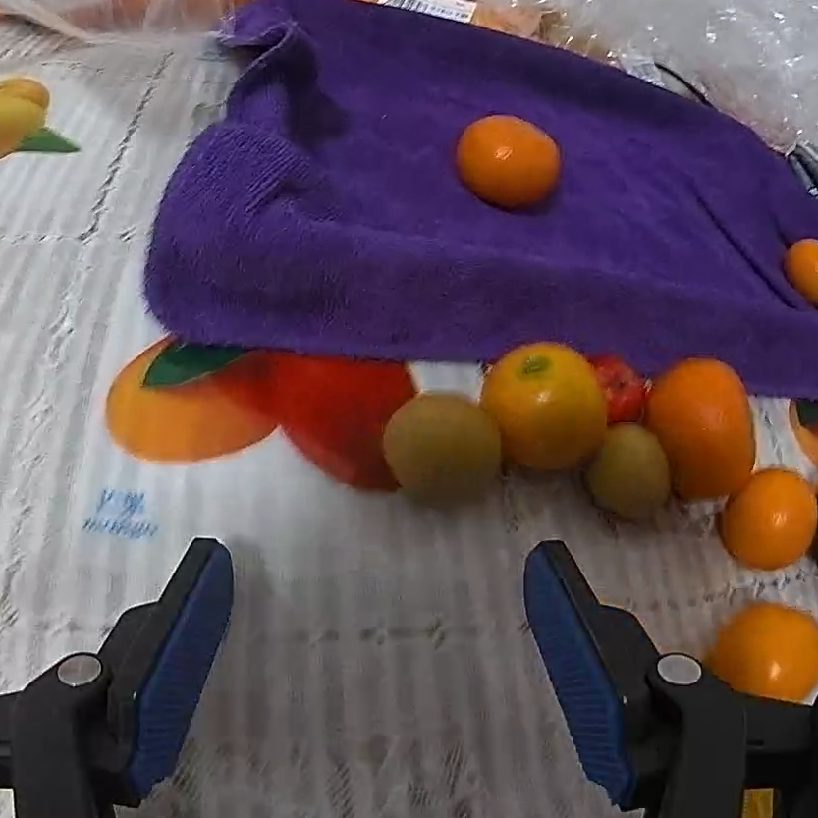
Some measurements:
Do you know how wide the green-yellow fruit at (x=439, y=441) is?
Roughly 2.8 cm
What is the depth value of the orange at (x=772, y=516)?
Roughly 14.4 cm
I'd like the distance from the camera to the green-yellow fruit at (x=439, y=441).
Roughly 13.6 cm
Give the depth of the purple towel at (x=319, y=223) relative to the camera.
Roughly 13.9 cm
